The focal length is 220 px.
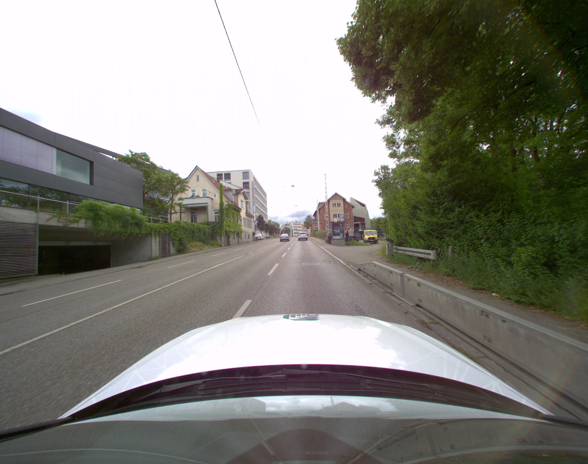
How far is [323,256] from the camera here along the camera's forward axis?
13543 mm

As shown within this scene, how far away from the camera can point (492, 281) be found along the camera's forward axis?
16.2 ft

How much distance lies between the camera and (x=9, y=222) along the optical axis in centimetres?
993

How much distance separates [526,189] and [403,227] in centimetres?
414

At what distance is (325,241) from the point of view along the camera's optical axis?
2993 centimetres

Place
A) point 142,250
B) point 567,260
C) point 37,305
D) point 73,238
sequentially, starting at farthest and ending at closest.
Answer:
point 142,250, point 73,238, point 37,305, point 567,260

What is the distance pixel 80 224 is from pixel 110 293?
10.4 meters

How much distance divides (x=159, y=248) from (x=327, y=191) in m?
19.8

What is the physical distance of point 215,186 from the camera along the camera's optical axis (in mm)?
37000

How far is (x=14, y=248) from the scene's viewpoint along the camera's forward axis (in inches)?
397

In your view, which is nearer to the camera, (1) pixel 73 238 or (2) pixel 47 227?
(2) pixel 47 227

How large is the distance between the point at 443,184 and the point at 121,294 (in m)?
10.5

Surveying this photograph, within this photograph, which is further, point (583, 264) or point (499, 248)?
point (499, 248)

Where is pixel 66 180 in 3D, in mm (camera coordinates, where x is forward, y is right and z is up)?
(17178, -18085, 3859)

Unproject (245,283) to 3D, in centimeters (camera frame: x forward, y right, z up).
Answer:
(680, -162, -161)

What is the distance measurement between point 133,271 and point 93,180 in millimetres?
14312

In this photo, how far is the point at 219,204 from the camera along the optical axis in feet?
122

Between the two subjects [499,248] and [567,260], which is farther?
[499,248]

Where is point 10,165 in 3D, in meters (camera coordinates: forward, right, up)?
(13.91, -18.18, 4.06)

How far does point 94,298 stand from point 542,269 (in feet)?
34.5

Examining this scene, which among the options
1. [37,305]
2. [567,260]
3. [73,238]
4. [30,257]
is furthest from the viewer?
[73,238]

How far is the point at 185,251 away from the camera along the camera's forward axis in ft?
77.0

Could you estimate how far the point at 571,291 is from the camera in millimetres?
3541
